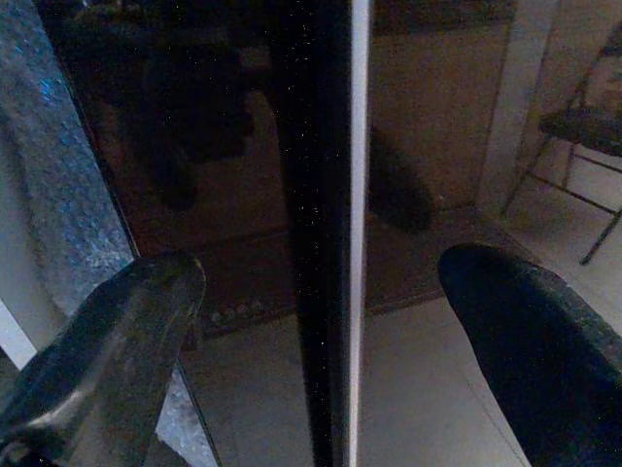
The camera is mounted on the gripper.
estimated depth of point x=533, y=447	7 cm
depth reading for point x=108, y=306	7 cm
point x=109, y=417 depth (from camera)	6 cm
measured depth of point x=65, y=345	6 cm
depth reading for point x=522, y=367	7 cm
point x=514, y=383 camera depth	7 cm
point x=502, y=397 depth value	8 cm
